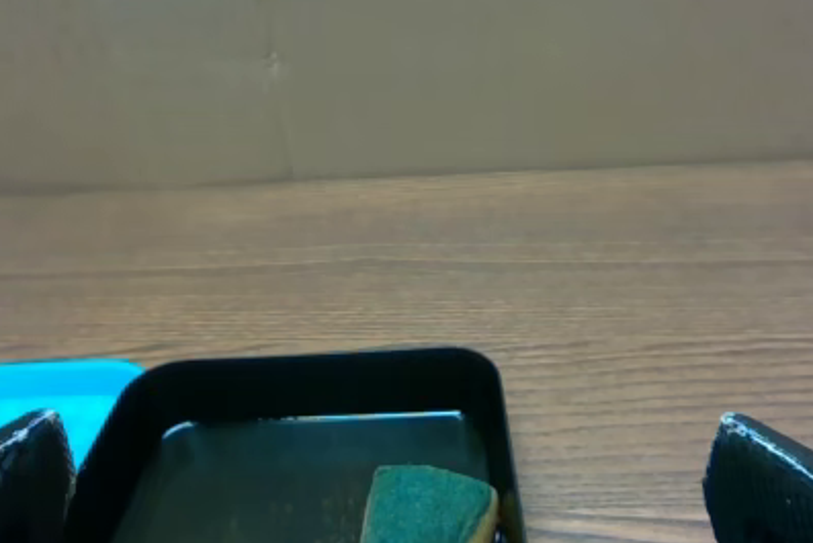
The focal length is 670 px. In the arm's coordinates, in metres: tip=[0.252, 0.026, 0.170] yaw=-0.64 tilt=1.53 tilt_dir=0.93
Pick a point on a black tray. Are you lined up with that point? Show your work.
Black tray: at (312, 376)
Where the gripper would land if lowered straight down: below the picture
Error right in the picture ≈ -0.054 m
Error up in the picture ≈ 0.197 m
Picture right, in the arm's axes = (cos(yaw), sin(yaw)) = (cos(-0.64), sin(-0.64)) = (0.802, -0.597)
Picture up, in the arm's axes = (-sin(yaw), cos(yaw)) = (0.597, 0.802)
Move = error right × picture right + error up × picture up = -0.054 × (0.802, -0.597) + 0.197 × (0.597, 0.802) = (0.074, 0.190) m
Target = tip + move = (0.252, 0.026) + (0.074, 0.190) = (0.326, 0.216) m
Length of the move = √(0.074² + 0.190²) = 0.204 m
Lined up (within 0.02 m)? 0.204 ≥ 0.02, so no
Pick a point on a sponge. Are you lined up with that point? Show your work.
Sponge: at (422, 525)
Where the gripper would land if lowered straight down: below the picture
Error right in the picture ≈ -0.001 m
Error up in the picture ≈ 0.104 m
Picture right, in the arm's axes = (cos(yaw), sin(yaw)) = (cos(-0.64), sin(-0.64)) = (0.802, -0.597)
Picture up, in the arm's axes = (-sin(yaw), cos(yaw)) = (0.597, 0.802)
Move = error right × picture right + error up × picture up = -0.001 × (0.802, -0.597) + 0.104 × (0.597, 0.802) = (0.061, 0.084) m
Target = tip + move = (0.252, 0.026) + (0.061, 0.084) = (0.313, 0.110) m
Length of the move = √(0.061² + 0.084²) = 0.104 m
Lined up (within 0.02 m)? 0.104 ≥ 0.02, so no
